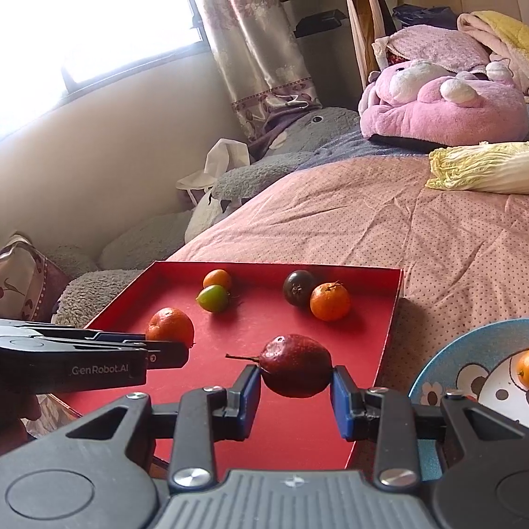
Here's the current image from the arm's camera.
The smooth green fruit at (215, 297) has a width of 3.2 cm.
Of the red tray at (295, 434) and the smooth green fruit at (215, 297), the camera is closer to the red tray.
